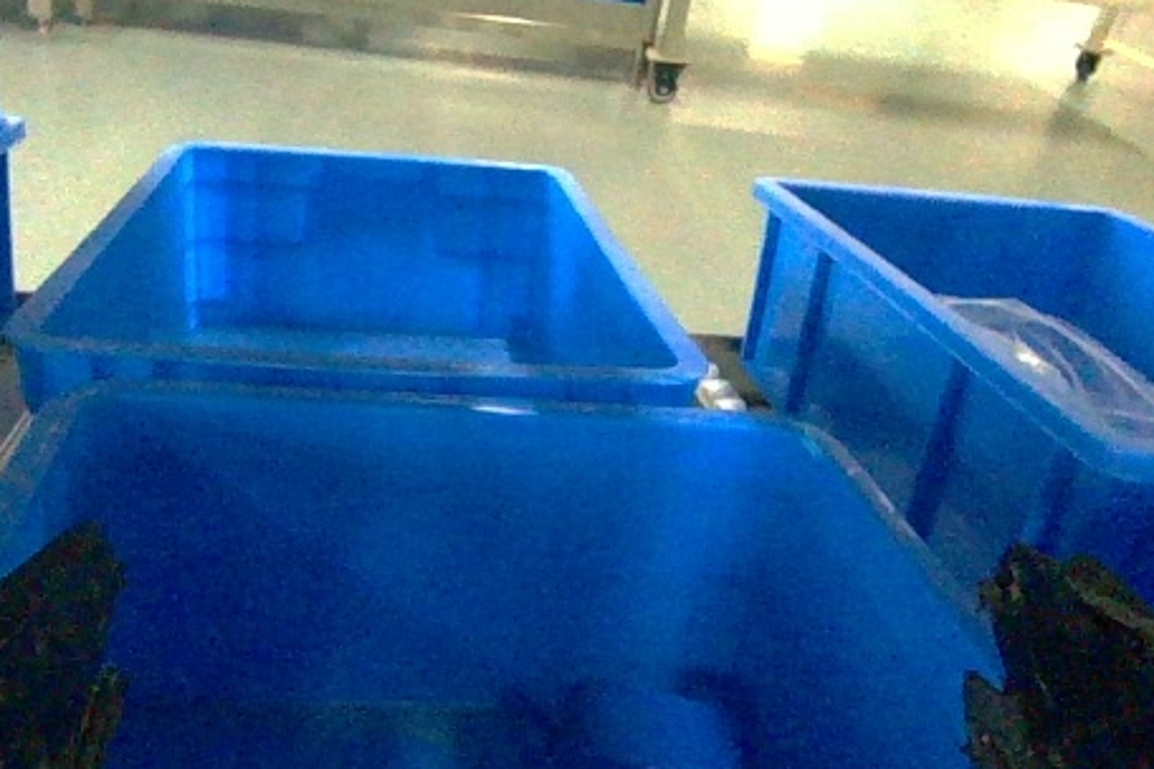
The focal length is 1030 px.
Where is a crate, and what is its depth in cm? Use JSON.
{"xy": [246, 264], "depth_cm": 86.0}
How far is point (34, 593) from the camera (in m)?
0.085
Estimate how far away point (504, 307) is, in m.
0.892
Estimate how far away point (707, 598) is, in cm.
46.5
